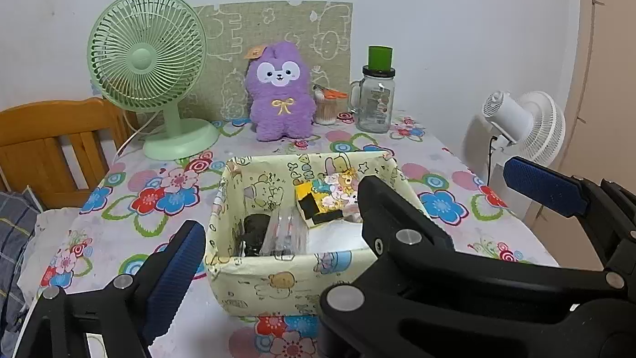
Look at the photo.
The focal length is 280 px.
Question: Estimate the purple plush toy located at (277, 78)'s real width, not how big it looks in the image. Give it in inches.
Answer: Maybe 4.7 inches.

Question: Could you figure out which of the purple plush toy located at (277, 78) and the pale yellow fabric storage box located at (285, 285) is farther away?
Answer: The purple plush toy is the farther one.

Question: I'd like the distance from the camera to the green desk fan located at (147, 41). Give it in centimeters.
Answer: Roughly 37.4 centimeters.

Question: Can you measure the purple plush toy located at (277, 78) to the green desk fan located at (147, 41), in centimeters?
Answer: Roughly 27.2 centimeters.

